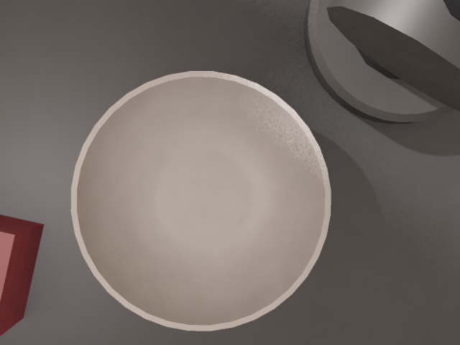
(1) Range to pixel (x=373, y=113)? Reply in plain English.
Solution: I'd say 46.8 cm.
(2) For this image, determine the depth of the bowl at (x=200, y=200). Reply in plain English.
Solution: Roughly 49.7 cm from the viewpoint.
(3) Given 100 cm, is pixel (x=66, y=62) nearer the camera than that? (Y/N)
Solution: Y
